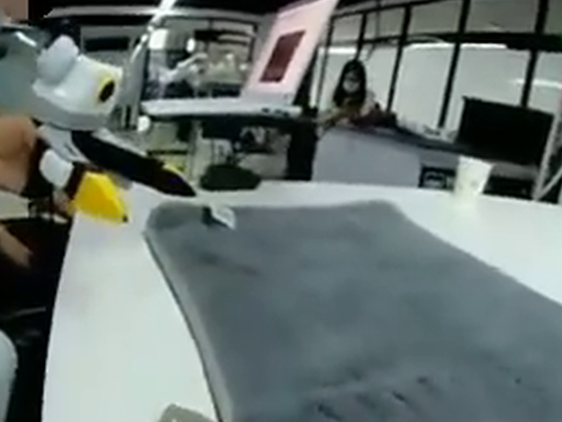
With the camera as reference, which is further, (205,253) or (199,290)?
(205,253)

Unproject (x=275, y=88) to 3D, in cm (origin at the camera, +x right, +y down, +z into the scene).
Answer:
(-1.7, -24.5, 89.6)

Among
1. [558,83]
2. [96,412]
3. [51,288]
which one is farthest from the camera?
[558,83]

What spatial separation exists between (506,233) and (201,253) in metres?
0.49

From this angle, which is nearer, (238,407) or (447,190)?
(238,407)

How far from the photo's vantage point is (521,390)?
23.8 centimetres

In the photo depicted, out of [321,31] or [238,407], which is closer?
[238,407]

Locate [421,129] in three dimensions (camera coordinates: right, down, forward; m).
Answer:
(1.037, -0.655, 3.392)

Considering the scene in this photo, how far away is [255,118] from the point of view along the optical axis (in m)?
0.80

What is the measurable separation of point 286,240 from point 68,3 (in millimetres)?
7026

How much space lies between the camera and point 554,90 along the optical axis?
11.393 feet

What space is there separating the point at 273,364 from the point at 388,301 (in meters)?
0.13

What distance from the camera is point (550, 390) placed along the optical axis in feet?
0.78

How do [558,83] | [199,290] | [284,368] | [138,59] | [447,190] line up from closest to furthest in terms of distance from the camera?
[284,368] < [199,290] < [447,190] < [558,83] < [138,59]

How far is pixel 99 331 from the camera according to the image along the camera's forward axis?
0.29 m

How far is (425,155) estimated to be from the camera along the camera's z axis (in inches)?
93.61

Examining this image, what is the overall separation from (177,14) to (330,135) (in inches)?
189.37

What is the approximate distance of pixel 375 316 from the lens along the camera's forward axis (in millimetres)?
325

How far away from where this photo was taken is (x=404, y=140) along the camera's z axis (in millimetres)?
2624

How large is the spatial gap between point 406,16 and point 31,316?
228.88 inches

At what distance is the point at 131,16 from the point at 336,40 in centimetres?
316.9

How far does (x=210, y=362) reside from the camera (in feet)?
0.84

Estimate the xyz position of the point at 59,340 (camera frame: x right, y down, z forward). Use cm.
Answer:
(-15.0, 7.6, 27.5)
